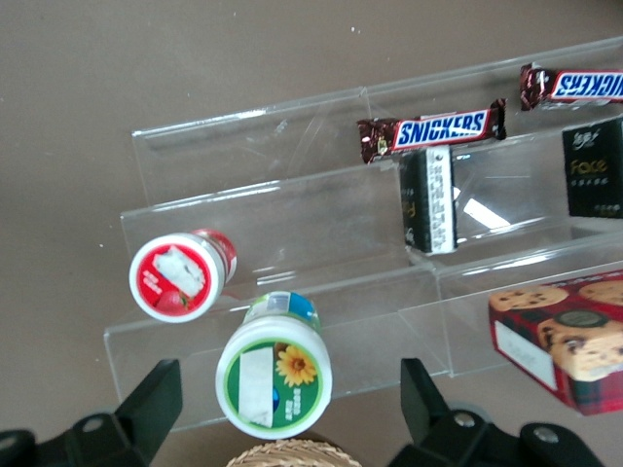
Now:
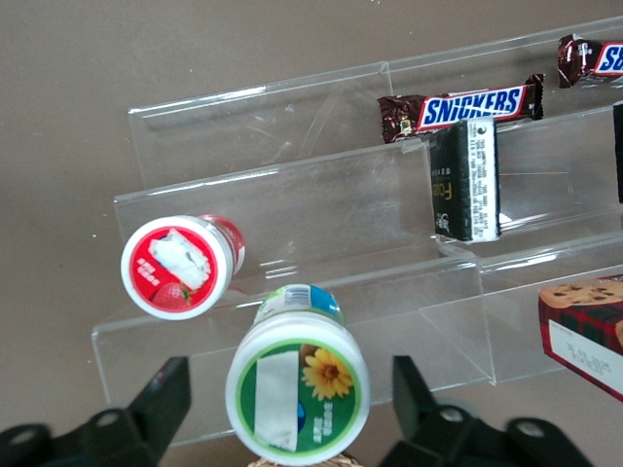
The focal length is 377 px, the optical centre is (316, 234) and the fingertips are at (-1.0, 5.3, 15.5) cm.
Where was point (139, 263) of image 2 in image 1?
[145, 274]
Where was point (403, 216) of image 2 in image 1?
[377, 229]
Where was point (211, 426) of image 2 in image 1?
[209, 412]
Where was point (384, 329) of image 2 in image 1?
[355, 330]
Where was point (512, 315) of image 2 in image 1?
[471, 317]
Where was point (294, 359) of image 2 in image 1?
[269, 353]
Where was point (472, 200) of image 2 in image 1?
[432, 218]
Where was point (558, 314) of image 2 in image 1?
[501, 316]
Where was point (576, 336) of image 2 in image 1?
[514, 334]
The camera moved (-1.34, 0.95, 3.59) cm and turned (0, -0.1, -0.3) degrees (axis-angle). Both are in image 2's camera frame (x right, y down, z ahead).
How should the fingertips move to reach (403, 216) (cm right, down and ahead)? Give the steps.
Same point in image 1: (377, 229)
Lens distortion: small
Without the rotation = (377, 229) rotated by (0, 0.1, 0.3) degrees = (378, 229)
Parallax in x = 378 − 403 = -25 px
Pixels from centre = 378 − 316 = 62 px
Depth = (focal length × move right − pixels from centre × move ahead) / parallax = (377 × (-1.34) − 62 × 3.59) / (-25) = (-505.18 − 222.58) / (-25) = -727.76 / (-25) = 29.1 cm
Right of the camera = (x − centre x) × depth / focal length = (403 − 316) × 29.1 / 377 = 6.7 cm
Down from the camera = (y − centre y) × depth / focal length = (216 − 234) × 29.1 / 377 = -1.4 cm
From the fingertips = (right, down, depth) − fingertips = (6.7, -1.4, 29.1) − (-1.0, 5.3, 15.5) = (7.7, -6.7, 13.6) cm
Is that point where the fingertips would close? no
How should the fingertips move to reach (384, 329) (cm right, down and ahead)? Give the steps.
Same point in image 1: (355, 330)
Lens distortion: small
Without the rotation = (355, 330) rotated by (0, 0.1, 0.3) degrees = (355, 330)
Parallax in x = 355 − 384 = -29 px
Pixels from centre = 355 − 316 = 39 px
Depth = (focal length × move right − pixels from centre × move ahead) / parallax = (377 × (-1.34) − 39 × 3.59) / (-29) = (-505.18 − 140.01) / (-29) = -645.19 / (-29) = 22.2 cm
Right of the camera = (x − centre x) × depth / focal length = (384 − 316) × 22.2 / 377 = 4.0 cm
Down from the camera = (y − centre y) × depth / focal length = (329 − 234) × 22.2 / 377 = 5.6 cm
From the fingertips = (right, down, depth) − fingertips = (4.0, 5.6, 22.2) − (-1.0, 5.3, 15.5) = (5.0, 0.3, 6.7) cm
Is that point where the fingertips would close? no
